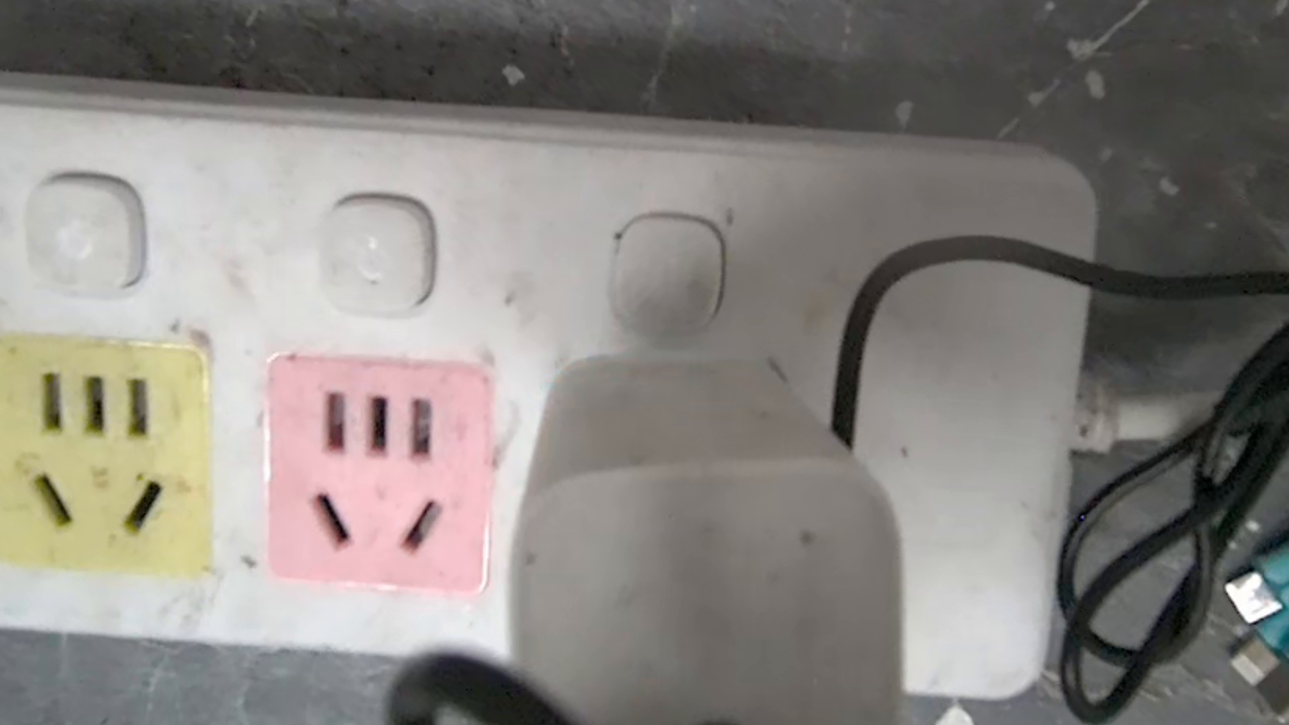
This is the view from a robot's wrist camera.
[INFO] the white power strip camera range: 150 mm
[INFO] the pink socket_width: 33 mm
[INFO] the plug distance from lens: 79 mm
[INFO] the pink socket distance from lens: 156 mm
